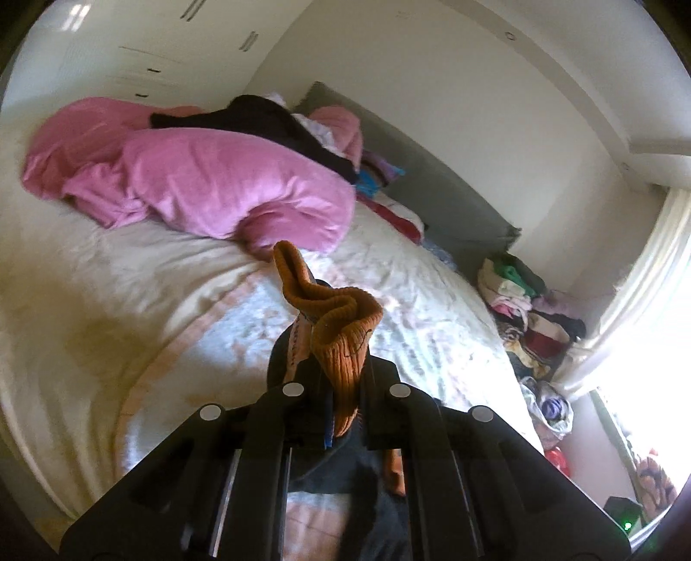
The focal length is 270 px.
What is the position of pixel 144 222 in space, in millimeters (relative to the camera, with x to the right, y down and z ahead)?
(-348, -91, 361)

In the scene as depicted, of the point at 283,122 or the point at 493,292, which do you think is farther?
the point at 493,292

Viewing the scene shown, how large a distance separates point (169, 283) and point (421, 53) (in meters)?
2.61

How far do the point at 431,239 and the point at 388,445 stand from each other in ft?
6.74

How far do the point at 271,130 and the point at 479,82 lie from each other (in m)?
2.23

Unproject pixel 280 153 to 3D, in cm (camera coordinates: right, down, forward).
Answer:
(-13.6, -25.8, 51.5)

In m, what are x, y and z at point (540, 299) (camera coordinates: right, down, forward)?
(1.438, 0.179, 1.567)

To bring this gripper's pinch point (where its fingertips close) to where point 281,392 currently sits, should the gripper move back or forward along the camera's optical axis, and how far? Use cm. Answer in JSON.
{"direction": "back", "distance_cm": 5.6}

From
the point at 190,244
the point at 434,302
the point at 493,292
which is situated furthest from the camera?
the point at 493,292

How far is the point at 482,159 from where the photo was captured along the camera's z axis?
1924mm

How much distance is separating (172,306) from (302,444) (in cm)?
30.6

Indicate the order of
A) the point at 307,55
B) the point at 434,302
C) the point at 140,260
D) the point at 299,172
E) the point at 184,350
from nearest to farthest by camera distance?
the point at 184,350 → the point at 140,260 → the point at 299,172 → the point at 434,302 → the point at 307,55

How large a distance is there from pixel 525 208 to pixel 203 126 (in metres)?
2.48

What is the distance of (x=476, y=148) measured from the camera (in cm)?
190.4

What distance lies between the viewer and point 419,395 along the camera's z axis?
2.82 inches

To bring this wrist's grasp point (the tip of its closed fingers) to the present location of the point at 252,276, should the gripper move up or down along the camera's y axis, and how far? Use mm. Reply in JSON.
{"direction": "up", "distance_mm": 32}

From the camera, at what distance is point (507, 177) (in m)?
1.92

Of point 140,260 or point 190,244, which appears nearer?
point 140,260

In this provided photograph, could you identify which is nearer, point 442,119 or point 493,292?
point 493,292

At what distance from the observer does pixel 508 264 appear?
5.458ft

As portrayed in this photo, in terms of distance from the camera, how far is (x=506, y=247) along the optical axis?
1912mm

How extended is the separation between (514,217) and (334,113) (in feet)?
5.76

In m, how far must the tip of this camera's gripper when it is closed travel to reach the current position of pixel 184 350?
0.23

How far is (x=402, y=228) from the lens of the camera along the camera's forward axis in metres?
1.71

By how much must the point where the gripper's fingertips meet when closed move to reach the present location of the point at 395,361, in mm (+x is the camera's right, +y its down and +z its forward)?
(99, 136, 367)

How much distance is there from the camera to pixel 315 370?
0.286 ft

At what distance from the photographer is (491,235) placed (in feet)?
6.29
